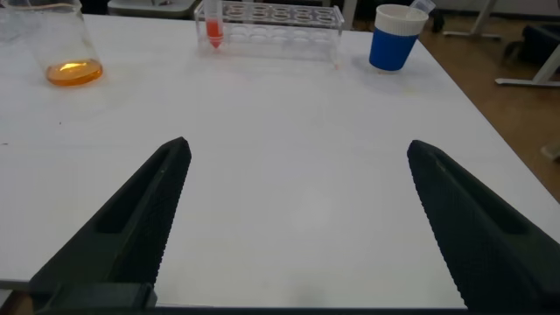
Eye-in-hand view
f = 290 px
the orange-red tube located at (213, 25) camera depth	473 mm
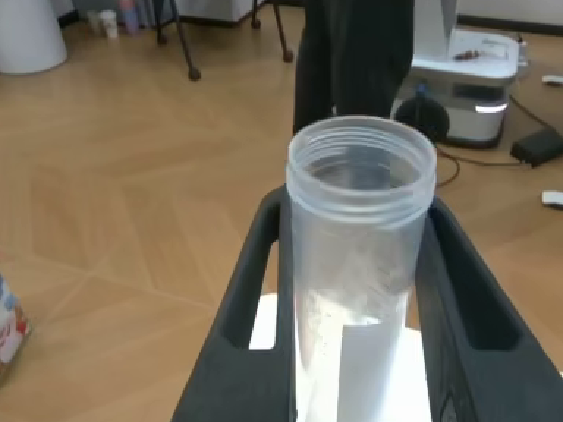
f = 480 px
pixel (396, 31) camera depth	1073 mm
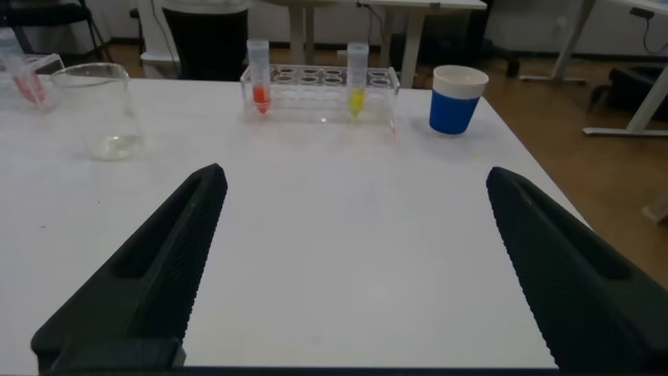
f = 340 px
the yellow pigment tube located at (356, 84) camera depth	527 mm
